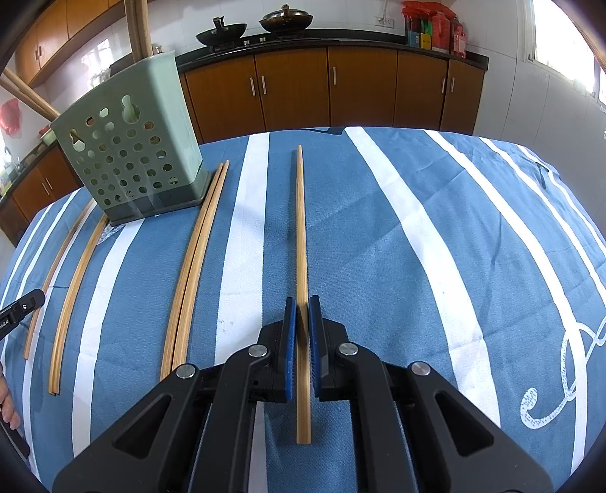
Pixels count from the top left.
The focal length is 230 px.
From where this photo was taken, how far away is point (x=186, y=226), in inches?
It's 7.2 in away.
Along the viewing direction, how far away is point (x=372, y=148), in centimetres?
Point (x=372, y=148) sits about 24.8 cm away.
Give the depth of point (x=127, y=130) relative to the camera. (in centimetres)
I'd estimate 12.8 cm.
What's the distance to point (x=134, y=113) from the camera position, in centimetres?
About 11.9 cm from the camera.
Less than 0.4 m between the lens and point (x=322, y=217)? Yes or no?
Yes
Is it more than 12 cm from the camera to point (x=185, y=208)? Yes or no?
Yes
